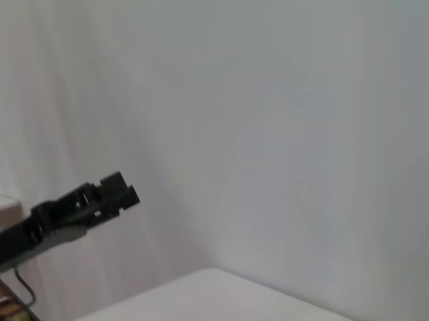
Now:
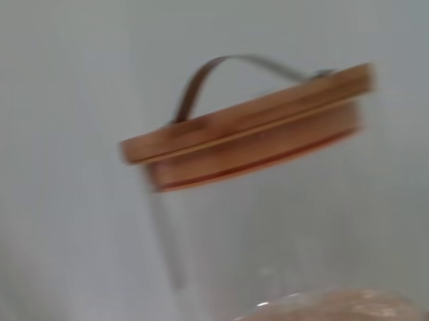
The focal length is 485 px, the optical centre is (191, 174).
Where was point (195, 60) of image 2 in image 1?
out of view
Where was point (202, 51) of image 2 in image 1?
out of view
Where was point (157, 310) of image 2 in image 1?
[320, 269]
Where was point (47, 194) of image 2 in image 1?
[211, 119]
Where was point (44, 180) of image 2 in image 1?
[211, 102]
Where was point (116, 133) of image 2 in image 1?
[313, 53]
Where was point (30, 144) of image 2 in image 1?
[202, 59]
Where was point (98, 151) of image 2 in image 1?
[284, 74]
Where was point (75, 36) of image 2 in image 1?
out of view
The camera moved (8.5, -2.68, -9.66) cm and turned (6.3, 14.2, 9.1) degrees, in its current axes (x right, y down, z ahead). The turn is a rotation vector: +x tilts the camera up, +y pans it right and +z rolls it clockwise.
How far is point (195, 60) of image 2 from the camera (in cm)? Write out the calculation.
Same point in image 1: out of view, so can't triangulate
Depth ≈ 50.3 cm
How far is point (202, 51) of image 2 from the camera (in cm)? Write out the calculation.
Same point in image 1: out of view, so can't triangulate
Depth ≈ 49.7 cm
